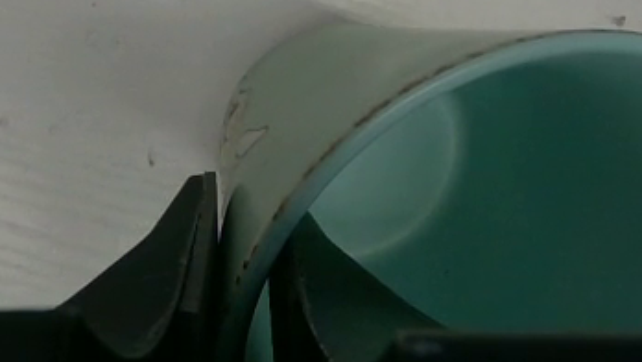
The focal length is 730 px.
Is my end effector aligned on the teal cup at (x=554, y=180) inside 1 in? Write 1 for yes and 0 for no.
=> 0
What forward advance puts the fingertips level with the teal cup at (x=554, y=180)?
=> Approximately 0.7 cm.
